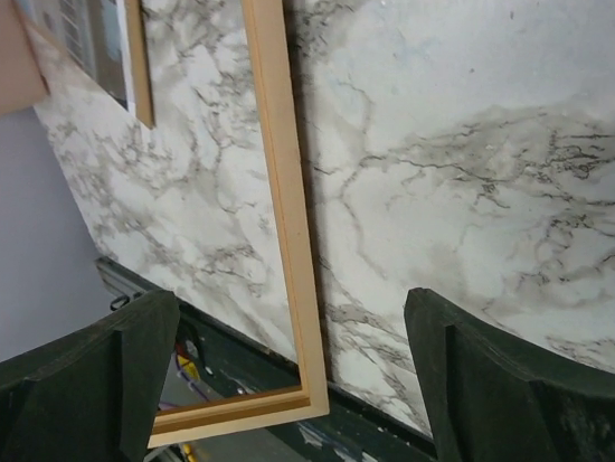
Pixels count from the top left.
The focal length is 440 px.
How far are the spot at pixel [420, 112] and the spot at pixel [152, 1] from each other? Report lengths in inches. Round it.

about 9 inches

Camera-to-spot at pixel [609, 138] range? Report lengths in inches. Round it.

about 6 inches

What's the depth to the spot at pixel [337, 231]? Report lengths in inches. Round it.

about 11 inches

